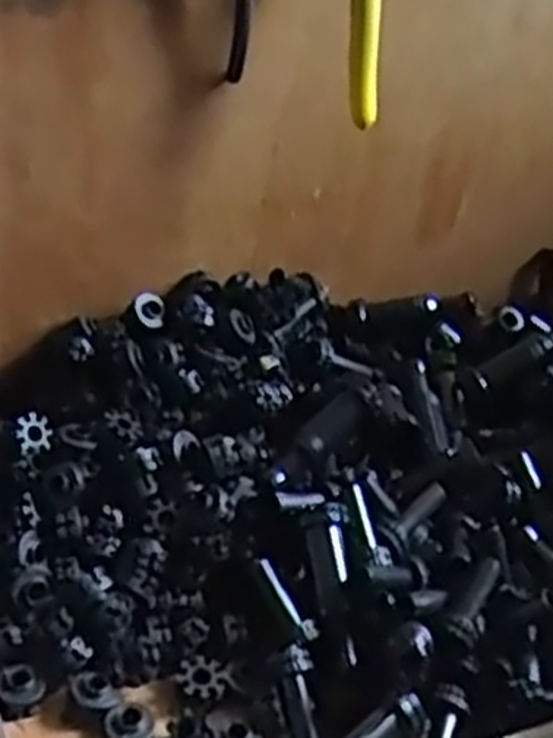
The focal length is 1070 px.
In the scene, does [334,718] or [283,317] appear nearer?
[334,718]

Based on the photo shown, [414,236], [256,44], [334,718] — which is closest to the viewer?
[334,718]

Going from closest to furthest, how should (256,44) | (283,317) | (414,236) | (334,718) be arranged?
(334,718) < (256,44) < (283,317) < (414,236)

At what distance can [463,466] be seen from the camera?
502mm

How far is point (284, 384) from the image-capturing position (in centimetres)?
51.0

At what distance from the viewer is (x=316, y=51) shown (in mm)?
501

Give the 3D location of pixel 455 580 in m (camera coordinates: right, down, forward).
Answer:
(0.074, 0.087, 0.456)

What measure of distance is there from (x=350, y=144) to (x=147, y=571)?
23.8 cm

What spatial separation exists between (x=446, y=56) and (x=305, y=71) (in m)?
0.084

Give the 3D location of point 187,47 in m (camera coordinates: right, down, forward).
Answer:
(-0.040, -0.143, 0.466)

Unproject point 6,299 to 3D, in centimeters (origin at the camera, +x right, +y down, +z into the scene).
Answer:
(-12.8, -3.3, 50.5)

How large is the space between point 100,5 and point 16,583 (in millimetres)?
241

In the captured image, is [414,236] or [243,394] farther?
[414,236]

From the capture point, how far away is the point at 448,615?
0.445m

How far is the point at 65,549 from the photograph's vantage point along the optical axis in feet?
1.498

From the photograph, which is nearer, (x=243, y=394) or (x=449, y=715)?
(x=449, y=715)

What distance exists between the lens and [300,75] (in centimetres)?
50.3

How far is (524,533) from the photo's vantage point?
490 millimetres

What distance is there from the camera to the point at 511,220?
2.047 feet

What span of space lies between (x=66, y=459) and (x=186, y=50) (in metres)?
0.189

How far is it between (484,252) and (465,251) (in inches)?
0.56

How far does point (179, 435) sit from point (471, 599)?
14.2 cm

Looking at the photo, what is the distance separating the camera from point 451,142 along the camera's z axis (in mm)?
574
